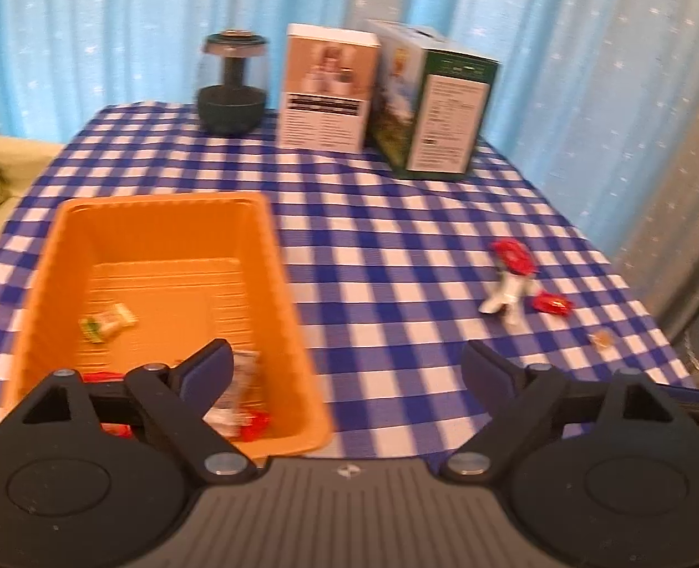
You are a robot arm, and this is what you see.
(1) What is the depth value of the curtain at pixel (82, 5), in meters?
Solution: 0.681 meters.
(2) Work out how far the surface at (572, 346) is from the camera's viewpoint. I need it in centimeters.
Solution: 41.2 centimeters.
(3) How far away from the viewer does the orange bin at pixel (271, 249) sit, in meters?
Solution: 0.353 meters.
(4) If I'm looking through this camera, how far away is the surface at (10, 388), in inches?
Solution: 7.9 inches.
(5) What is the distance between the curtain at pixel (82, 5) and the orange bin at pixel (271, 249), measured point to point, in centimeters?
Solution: 92.8 centimeters.
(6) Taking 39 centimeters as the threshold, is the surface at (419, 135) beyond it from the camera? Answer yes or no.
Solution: Yes.
